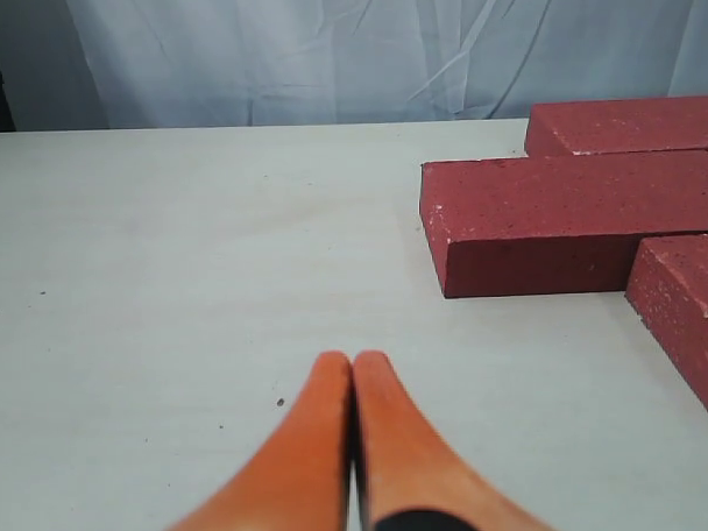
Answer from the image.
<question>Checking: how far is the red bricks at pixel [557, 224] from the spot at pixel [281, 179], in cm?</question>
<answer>27.5cm</answer>
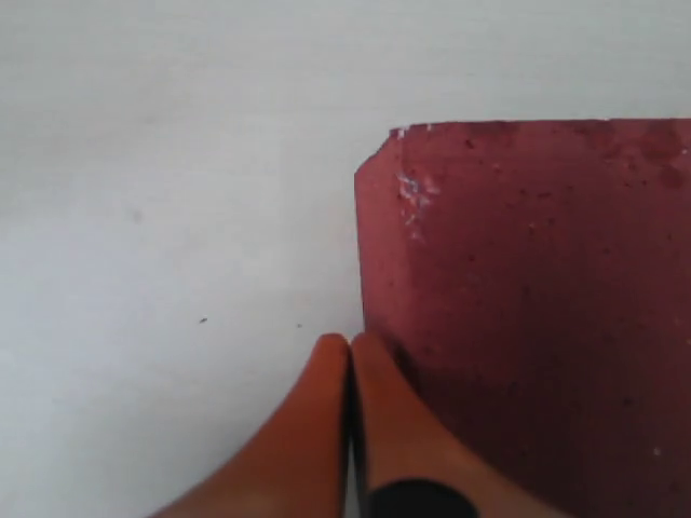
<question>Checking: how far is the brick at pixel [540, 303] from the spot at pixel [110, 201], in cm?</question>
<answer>11.0cm</answer>
